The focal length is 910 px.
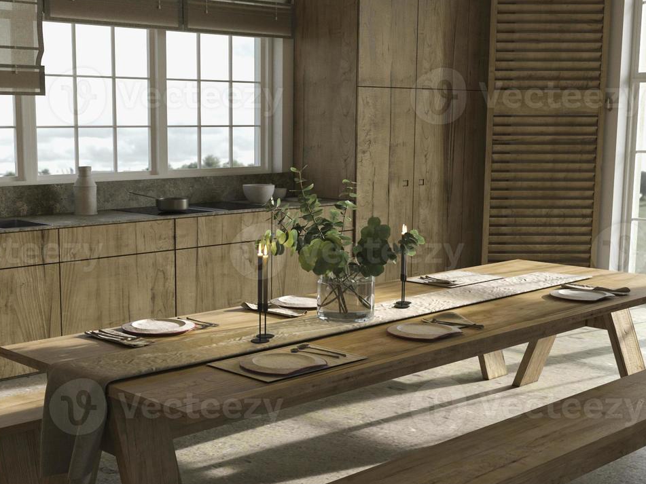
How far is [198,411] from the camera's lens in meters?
2.32

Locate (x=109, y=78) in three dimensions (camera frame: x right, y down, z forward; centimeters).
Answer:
(-132, -101, 559)

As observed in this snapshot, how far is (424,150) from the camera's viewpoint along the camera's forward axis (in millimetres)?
6768

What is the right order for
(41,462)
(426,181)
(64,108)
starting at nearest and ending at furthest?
(41,462) → (64,108) → (426,181)

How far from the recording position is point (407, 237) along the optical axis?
3.41 m

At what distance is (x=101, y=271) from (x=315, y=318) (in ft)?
6.37

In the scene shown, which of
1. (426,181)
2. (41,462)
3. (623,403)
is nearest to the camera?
(41,462)

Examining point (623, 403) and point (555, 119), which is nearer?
point (623, 403)

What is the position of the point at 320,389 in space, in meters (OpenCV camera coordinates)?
(-0.01, 0.43, 2.64)

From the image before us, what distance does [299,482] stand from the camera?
3473 millimetres

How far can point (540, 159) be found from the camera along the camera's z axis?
22.8ft

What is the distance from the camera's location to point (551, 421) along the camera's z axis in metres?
3.17

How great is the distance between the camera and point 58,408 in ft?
8.72

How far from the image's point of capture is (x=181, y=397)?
2.40 metres

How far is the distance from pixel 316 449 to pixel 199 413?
5.32 ft

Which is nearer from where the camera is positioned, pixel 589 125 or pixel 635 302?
pixel 635 302

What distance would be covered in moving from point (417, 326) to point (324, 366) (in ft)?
1.99

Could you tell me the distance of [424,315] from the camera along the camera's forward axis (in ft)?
11.5

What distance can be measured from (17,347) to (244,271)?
8.88ft

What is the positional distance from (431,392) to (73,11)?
2.92 meters

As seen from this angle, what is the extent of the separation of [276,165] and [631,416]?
383 cm

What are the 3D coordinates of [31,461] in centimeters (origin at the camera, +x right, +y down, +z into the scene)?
(-103, 78, 314)

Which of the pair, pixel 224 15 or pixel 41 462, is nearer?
pixel 41 462
